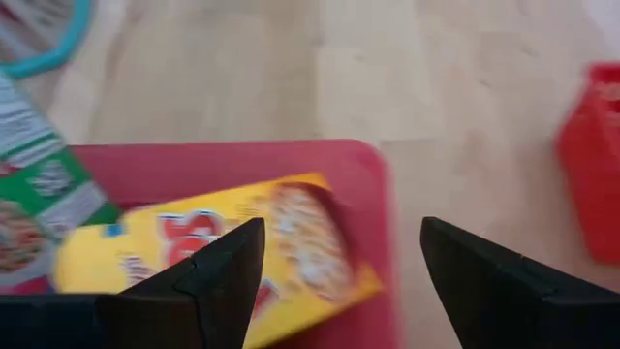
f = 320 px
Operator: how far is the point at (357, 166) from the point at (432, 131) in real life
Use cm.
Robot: 9.3 cm
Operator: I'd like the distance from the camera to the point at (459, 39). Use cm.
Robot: 25.6 cm
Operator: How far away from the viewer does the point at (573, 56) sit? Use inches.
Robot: 9.4 in
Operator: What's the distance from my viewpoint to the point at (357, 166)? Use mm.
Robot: 161 mm
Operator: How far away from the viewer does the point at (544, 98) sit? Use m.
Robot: 0.227 m
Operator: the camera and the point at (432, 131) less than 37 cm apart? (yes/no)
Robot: yes
